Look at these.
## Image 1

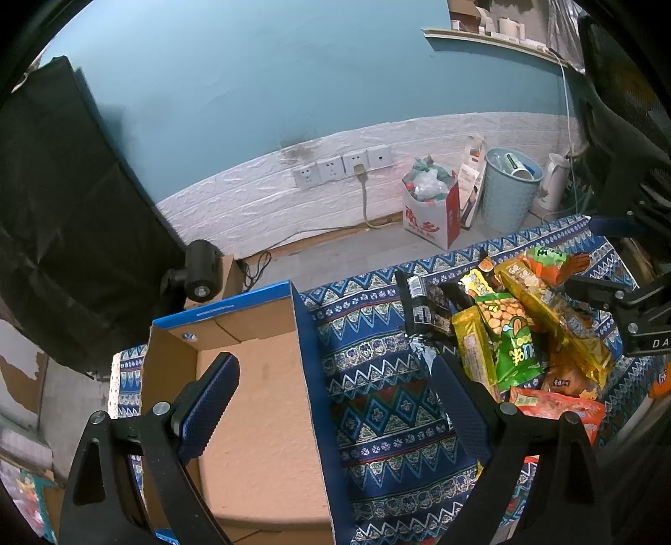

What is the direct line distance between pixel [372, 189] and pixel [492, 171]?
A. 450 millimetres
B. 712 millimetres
A
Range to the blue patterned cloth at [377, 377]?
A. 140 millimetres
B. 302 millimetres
B
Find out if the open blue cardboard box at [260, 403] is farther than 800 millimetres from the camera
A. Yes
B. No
B
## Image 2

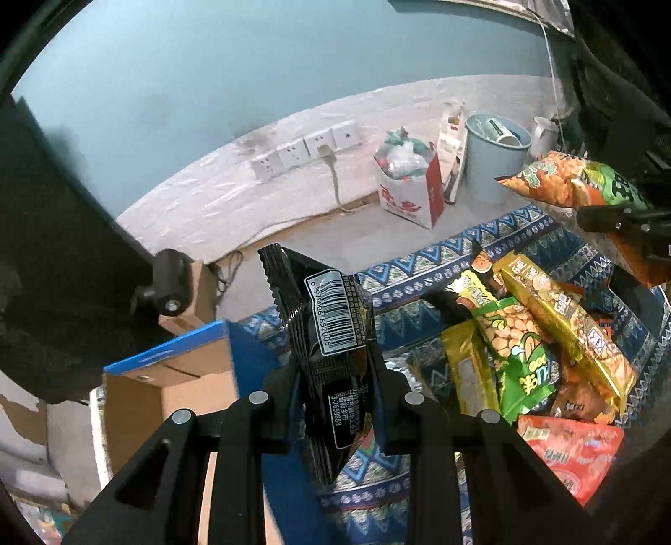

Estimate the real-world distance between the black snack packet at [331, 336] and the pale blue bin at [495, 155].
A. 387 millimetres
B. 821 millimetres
B
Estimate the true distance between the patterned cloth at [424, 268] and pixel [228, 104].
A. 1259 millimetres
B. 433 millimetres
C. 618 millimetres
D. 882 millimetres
C
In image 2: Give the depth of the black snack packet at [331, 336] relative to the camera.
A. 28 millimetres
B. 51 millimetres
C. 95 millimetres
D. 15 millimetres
C
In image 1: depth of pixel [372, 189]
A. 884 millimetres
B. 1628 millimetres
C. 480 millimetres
A
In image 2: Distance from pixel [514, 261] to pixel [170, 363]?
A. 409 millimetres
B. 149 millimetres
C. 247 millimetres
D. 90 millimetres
A
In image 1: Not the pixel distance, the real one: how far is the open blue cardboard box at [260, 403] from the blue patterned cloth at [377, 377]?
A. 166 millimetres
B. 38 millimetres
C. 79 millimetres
A
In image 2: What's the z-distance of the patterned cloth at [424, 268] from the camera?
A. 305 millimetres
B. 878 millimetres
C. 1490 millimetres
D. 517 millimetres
A
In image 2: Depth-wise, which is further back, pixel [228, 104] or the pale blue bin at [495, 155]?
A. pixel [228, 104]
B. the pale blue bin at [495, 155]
B
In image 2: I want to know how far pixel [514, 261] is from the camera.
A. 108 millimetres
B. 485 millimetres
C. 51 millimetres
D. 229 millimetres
D
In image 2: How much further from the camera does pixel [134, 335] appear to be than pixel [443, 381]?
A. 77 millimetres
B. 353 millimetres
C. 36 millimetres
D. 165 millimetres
B
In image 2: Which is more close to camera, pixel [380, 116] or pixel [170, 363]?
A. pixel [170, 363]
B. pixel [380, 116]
A
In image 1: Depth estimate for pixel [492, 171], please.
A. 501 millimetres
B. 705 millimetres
B
